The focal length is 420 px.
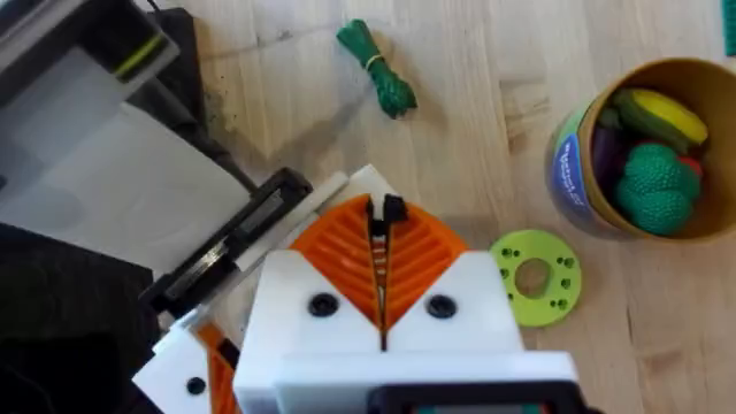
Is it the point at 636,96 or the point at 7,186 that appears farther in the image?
the point at 636,96

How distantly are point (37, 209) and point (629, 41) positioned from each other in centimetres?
49.5

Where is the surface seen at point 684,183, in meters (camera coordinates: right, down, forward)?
(0.228, -0.013, 0.307)

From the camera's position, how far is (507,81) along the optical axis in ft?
1.37

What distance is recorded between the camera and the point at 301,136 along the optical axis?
16.30 inches

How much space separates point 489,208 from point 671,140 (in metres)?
0.16

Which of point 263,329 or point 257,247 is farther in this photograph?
point 257,247

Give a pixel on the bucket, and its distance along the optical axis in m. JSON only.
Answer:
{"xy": [644, 151], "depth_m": 0.325}

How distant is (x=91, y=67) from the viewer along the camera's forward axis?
12.4 cm

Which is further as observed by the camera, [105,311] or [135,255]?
[105,311]

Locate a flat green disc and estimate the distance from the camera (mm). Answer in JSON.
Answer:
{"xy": [535, 274], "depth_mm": 403}

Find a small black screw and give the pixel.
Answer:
(391, 209)

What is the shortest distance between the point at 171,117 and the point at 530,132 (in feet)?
1.06

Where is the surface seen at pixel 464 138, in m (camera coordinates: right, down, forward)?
(0.089, -0.062, 0.415)

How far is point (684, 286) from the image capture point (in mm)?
410

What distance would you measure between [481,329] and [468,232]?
290 millimetres

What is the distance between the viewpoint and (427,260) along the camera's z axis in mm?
163

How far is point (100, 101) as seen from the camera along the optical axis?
0.14m

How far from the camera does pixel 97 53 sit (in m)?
0.12

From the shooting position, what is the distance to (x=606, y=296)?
1.341 feet
